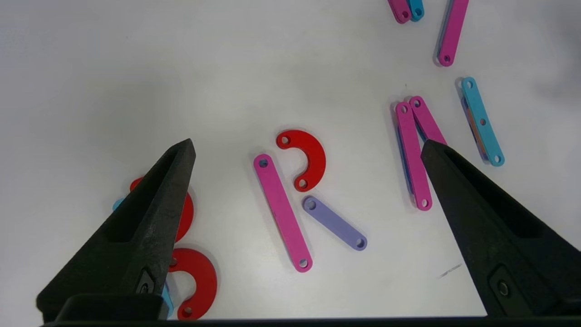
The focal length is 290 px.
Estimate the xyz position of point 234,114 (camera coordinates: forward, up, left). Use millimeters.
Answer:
(312, 50, 56)

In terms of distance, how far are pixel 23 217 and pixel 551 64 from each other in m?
0.661

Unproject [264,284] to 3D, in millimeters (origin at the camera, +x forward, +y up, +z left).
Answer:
(305, -129, 24)

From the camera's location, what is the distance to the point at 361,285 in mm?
328

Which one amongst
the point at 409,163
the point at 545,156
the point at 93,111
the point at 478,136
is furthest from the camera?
the point at 545,156

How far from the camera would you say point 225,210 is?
0.991ft

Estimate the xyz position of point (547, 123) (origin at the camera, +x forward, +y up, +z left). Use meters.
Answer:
(0.402, 0.052, -0.361)

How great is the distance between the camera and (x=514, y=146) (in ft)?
1.272

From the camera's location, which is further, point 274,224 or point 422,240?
point 422,240

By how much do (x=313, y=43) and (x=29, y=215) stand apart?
0.332m

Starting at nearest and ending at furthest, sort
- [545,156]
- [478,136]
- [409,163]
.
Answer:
[409,163], [478,136], [545,156]

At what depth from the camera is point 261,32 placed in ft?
1.066

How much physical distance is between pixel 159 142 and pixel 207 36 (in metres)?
0.125

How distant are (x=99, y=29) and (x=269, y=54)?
173mm

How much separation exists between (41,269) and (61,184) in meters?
0.078

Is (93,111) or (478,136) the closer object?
(93,111)

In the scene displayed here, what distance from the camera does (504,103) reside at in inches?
15.33

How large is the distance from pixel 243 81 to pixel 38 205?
0.746 ft

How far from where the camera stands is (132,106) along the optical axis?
0.291m

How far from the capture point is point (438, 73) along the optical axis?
1.215 ft

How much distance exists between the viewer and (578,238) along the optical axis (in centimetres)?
39.9

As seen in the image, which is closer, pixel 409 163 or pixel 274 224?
pixel 274 224

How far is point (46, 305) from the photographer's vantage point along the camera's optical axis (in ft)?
0.198
